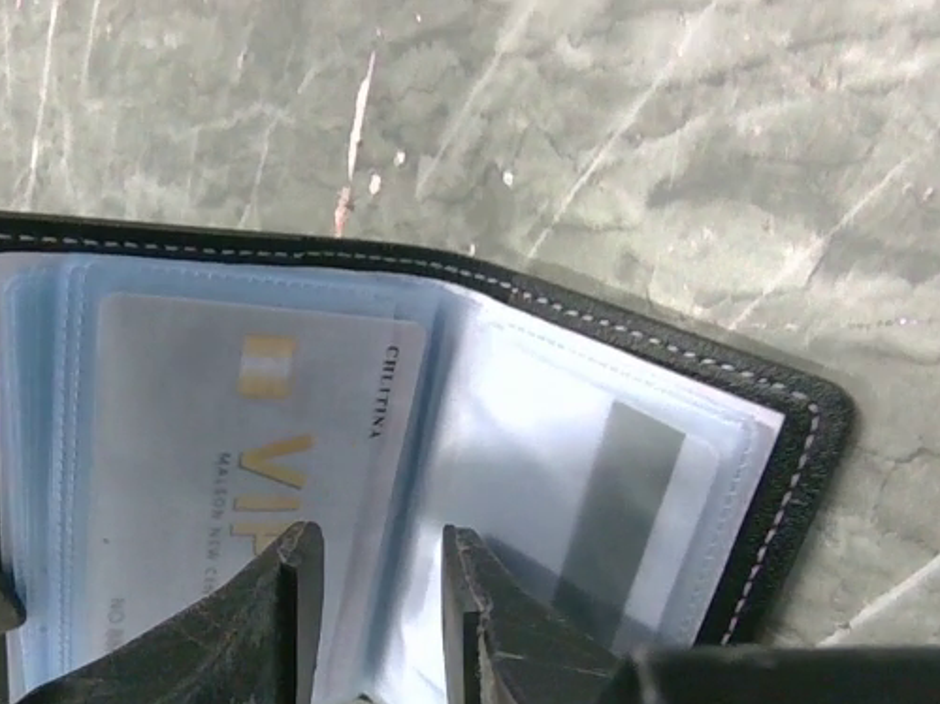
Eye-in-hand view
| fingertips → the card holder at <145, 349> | 54 millimeters |
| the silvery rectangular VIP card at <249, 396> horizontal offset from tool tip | 22 millimeters to the left |
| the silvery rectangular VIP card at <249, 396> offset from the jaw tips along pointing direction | 13 millimeters |
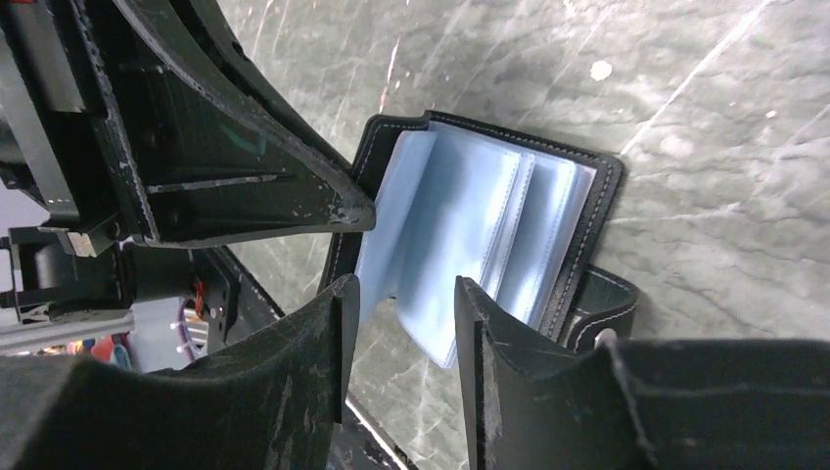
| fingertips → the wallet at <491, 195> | 51 millimeters |
